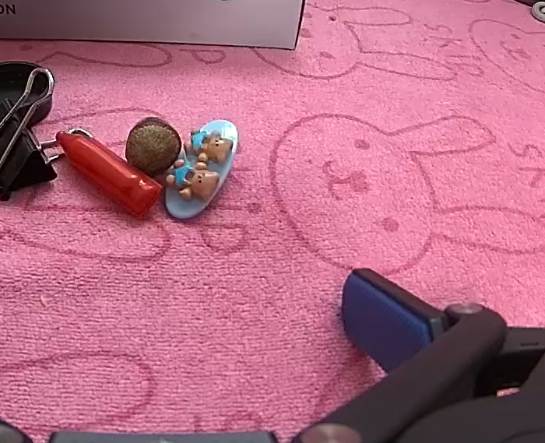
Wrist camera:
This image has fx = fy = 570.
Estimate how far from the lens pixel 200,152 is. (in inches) 7.4
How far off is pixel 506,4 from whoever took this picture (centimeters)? 36.5
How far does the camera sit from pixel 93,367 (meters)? 0.144
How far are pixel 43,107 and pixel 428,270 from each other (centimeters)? 15.1
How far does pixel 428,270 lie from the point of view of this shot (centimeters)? 18.6
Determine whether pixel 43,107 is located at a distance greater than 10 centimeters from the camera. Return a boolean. True
